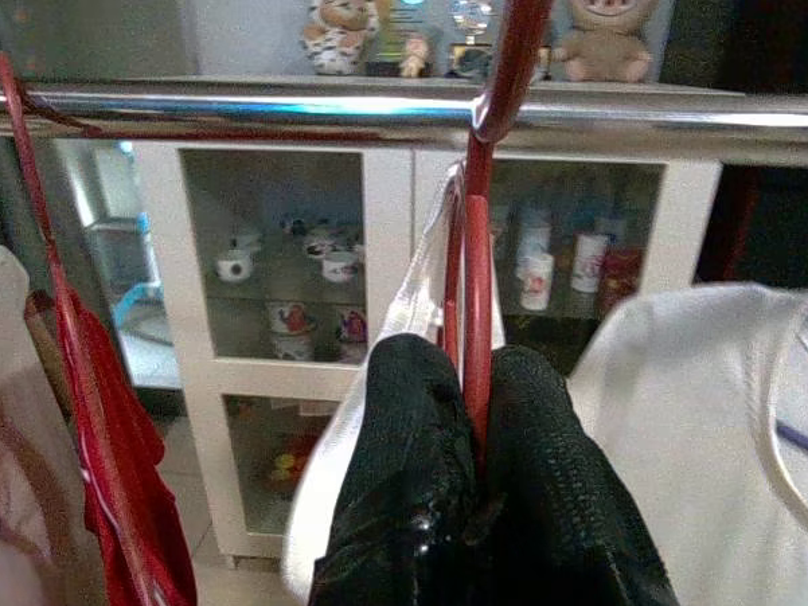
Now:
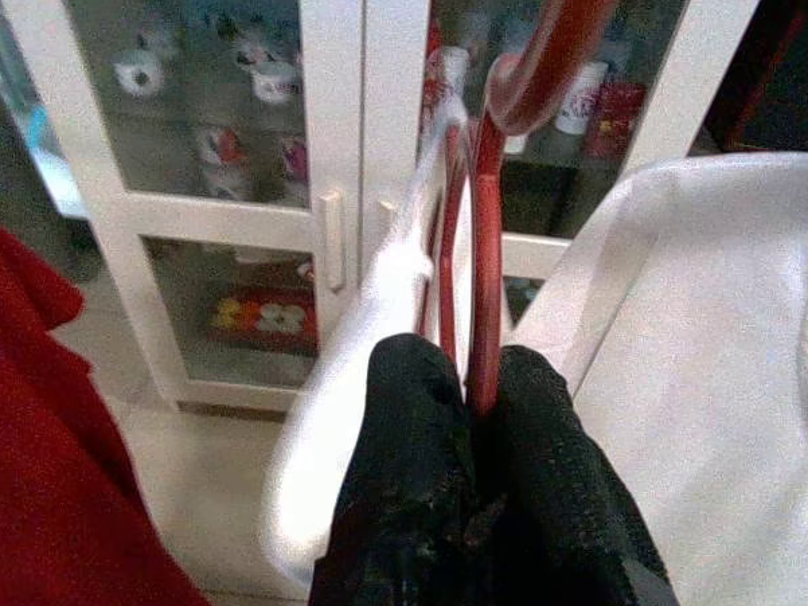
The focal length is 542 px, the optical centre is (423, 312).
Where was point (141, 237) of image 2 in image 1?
[223, 396]
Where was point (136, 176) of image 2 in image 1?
[223, 345]
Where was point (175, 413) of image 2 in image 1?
[231, 567]
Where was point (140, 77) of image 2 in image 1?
[235, 268]
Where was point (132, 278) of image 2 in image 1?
[209, 435]
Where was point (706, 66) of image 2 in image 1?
[683, 234]
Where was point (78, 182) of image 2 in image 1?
[176, 352]
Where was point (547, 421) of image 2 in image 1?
on the gripper
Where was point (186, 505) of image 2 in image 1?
out of view
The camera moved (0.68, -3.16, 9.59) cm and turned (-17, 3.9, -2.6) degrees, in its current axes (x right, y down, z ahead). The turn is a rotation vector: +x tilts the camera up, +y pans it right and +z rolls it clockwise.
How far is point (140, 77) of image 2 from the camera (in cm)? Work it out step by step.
In image 1: (235, 268)
Lens distortion: small
Without the rotation = (235, 268) rotated by (17, -3.9, 2.6) degrees = (182, 83)
Parallax in x = 182 - 140 = 42 px
Pixels from centre = 182 - 423 = -241 px
Depth = (focal length · move right - pixels from centre · move ahead) / parallax = (542 · 0.68 - (-241) · 9.59) / 42 = (368.56 - (-2311.19)) / 42 = 2679.75 / 42 = 63.8 cm
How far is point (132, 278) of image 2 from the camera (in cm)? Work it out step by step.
In image 1: (209, 435)
Lens distortion: small
Without the rotation = (209, 435) rotated by (17, -3.9, 2.6) degrees = (168, 263)
Parallax in x = 168 - 132 = 36 px
Pixels from centre = 168 - 423 = -255 px
Depth = (focal length · move right - pixels from centre · move ahead) / parallax = (542 · 0.68 - (-255) · 9.59) / 36 = (368.56 - (-2445.45)) / 36 = 2814.01 / 36 = 78.2 cm
